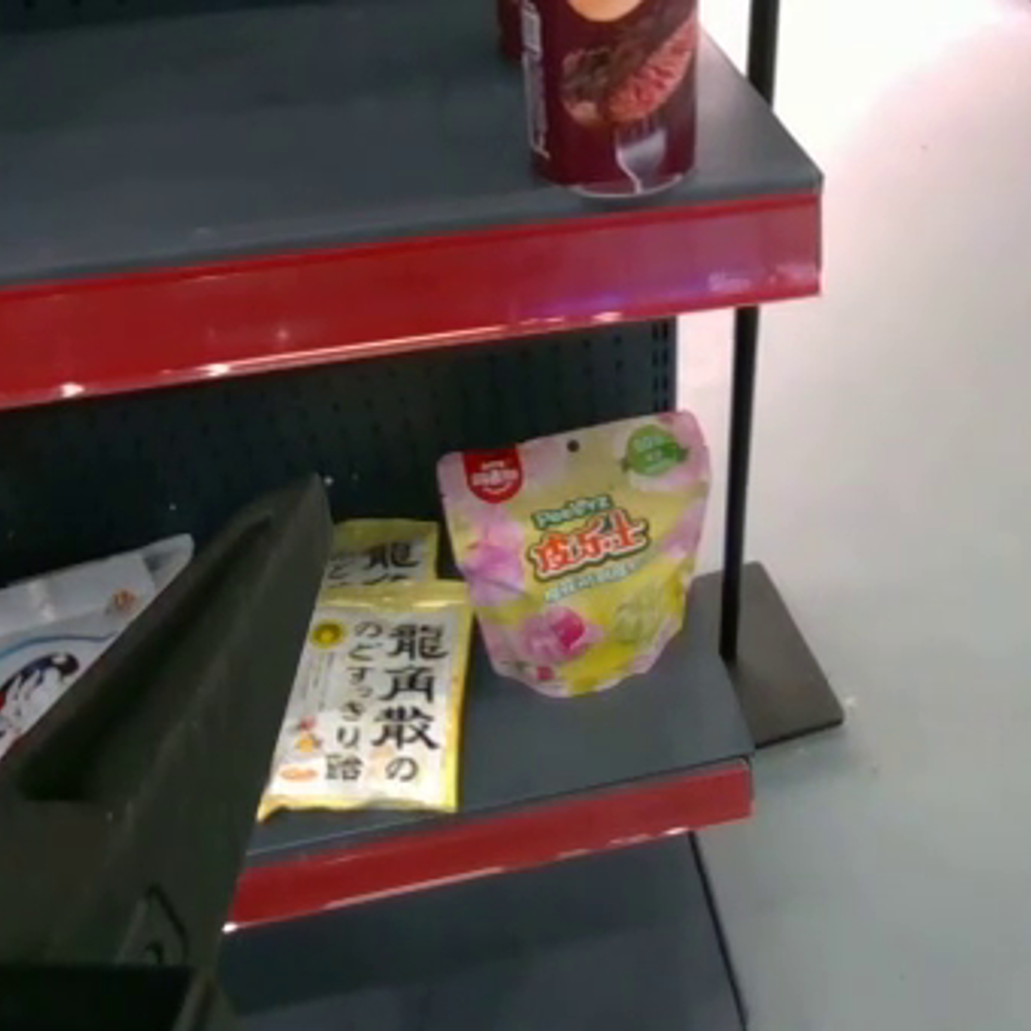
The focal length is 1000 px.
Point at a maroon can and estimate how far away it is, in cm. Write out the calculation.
Pixel: (611, 56)
Endpoints: (529, 98), (695, 98)
Size in the image = 695 - 529 = 166 px
True size ≈ 6.0 cm
Distance from the camera = focal length * true size / size in the image = 1000 * 6.0 / 166 = 36.1 cm
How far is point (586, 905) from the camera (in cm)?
104.4
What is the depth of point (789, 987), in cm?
106.8
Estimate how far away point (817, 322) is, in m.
1.896
